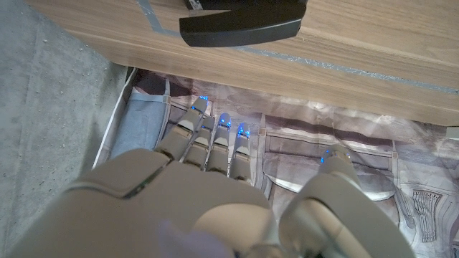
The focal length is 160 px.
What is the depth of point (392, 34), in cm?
21.9
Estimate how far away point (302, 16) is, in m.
0.170
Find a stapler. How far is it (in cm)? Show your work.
Position in the image: (240, 25)
Endpoints: (179, 23), (300, 23)
Apparent size = 300 - 179 = 121 px
True size ~ 14.1 cm
Distance from the camera = focal length * true size / apparent size = 160 * 14.1 / 121 = 18.6 cm
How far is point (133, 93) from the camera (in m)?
0.506
